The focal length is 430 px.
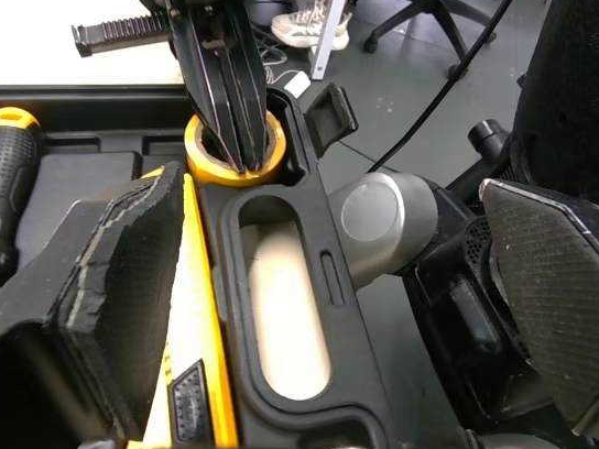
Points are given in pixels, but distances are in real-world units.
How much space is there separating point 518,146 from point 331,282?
0.159 meters

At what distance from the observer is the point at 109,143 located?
220mm

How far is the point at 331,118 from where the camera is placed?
0.221 m

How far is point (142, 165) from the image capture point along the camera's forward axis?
21.6cm

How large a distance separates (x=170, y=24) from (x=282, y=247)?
0.387ft

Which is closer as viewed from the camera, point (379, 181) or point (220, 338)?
point (220, 338)

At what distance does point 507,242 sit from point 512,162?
20.3 cm

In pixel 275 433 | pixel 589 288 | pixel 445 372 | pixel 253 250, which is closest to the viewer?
pixel 589 288

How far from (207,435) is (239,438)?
0.011 m

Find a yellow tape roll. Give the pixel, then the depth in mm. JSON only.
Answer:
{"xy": [202, 156], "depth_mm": 204}

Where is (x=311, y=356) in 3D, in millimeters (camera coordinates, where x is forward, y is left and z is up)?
(165, -4, -50)

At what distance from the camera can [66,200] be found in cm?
19.0

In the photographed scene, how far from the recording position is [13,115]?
0.204 metres

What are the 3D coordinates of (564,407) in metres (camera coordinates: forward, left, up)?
(0.075, -0.046, -0.032)

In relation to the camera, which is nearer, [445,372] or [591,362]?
[591,362]

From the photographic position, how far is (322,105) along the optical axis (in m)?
0.225

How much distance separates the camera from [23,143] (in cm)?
19.7

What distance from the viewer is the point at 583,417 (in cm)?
7.0
